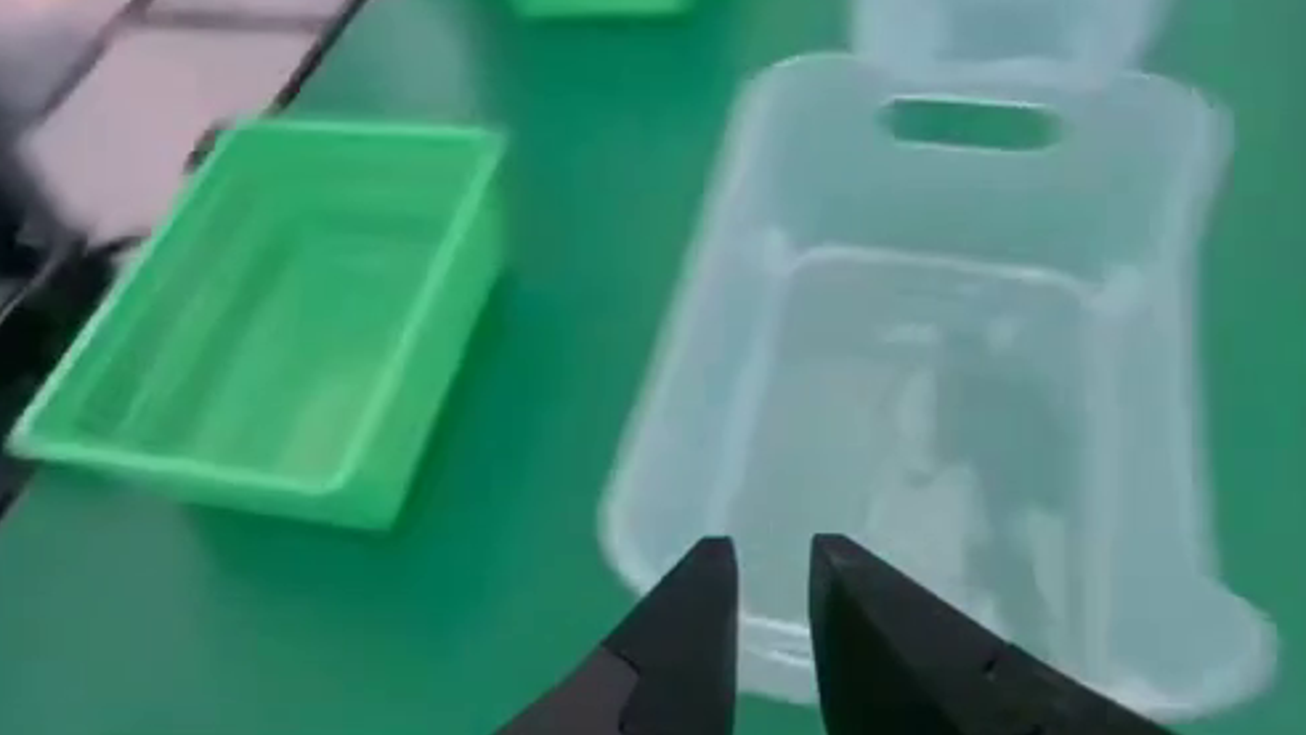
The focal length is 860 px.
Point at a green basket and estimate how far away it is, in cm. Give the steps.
Position in the image: (248, 386)
Endpoints: (147, 249), (453, 376)
Size in the image = sqrt((453 - 147)^2 + (376 - 249)^2) = 331 px
True size: about 12.3 cm
Depth = focal length * true size / size in the image = 860 * 12.3 / 331 = 32.0 cm
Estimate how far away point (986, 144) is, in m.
0.363
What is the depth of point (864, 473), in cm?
28.5
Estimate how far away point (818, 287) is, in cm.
33.0
